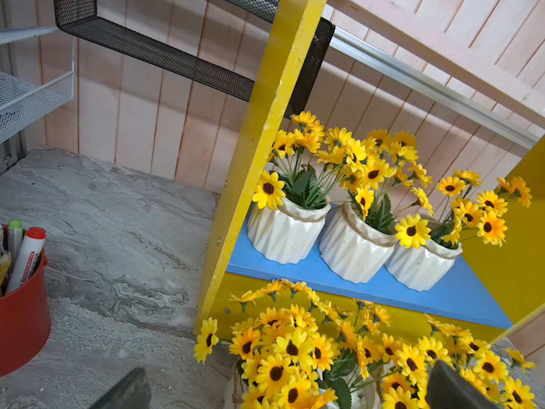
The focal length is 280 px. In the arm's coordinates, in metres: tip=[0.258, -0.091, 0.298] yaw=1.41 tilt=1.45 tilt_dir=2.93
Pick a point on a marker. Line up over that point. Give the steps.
Marker: at (28, 258)
Where the gripper would land: below the picture
Offset right in the picture ≈ -0.197 m
Offset up in the picture ≈ 0.149 m
Picture right, in the arm's axes = (cos(yaw), sin(yaw)) = (cos(1.41), sin(1.41)) = (0.160, 0.987)
Picture up, in the arm's axes = (-sin(yaw), cos(yaw)) = (-0.987, 0.160)
Move = offset right · picture right + offset up · picture up = -0.197 · (0.160, 0.987) + 0.149 · (-0.987, 0.160) = (-0.179, -0.171) m
Goal = tip + move = (0.258, -0.091) + (-0.179, -0.171) = (0.079, -0.262) m
Length of the move = √((-0.179)² + (-0.171)²) = 0.248 m
Lined up before moving (within 0.02 m)? 0.248 ≥ 0.02, so no
